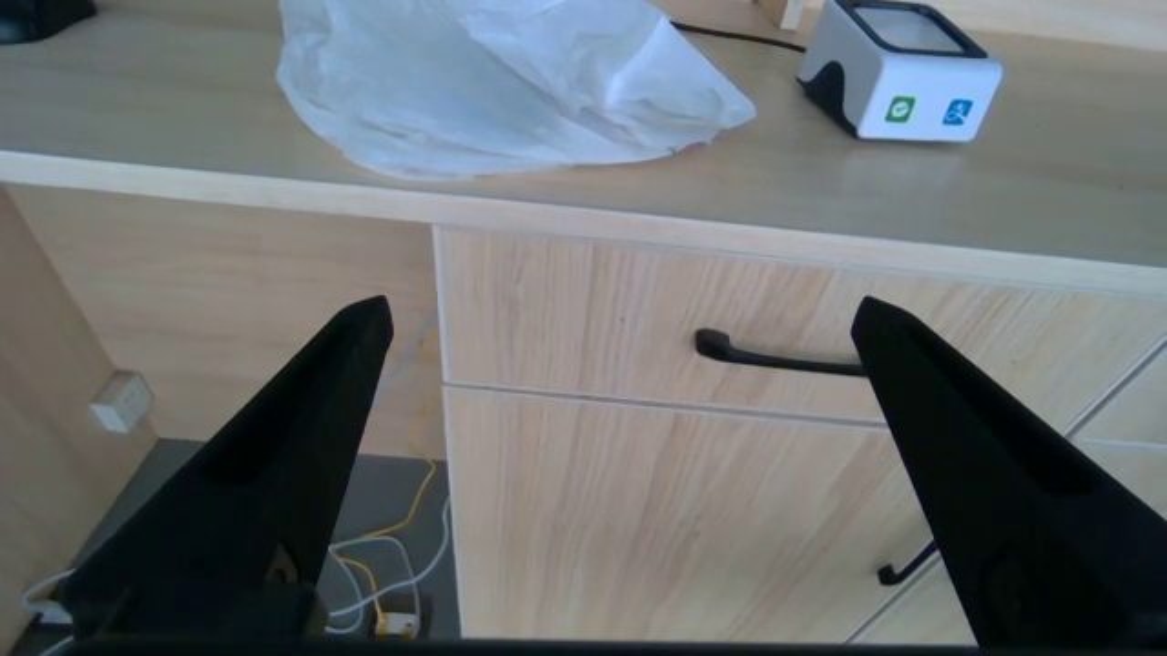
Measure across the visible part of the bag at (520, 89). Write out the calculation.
Actual span: about 22.7 cm
Edges: (283, 89), (735, 89)
Span in the image = 735 - 283 = 452 px
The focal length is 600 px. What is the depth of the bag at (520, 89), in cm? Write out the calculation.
Depth = focal length * actual span / span in the image = 600 * 22.7 / 452 = 30.1 cm
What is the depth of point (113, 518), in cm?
113.6
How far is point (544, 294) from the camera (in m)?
0.342
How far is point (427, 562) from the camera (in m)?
1.123
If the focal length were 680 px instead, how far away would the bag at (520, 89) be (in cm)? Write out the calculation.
Depth = focal length * actual span / span in the image = 680 * 22.7 / 452 = 34.2 cm
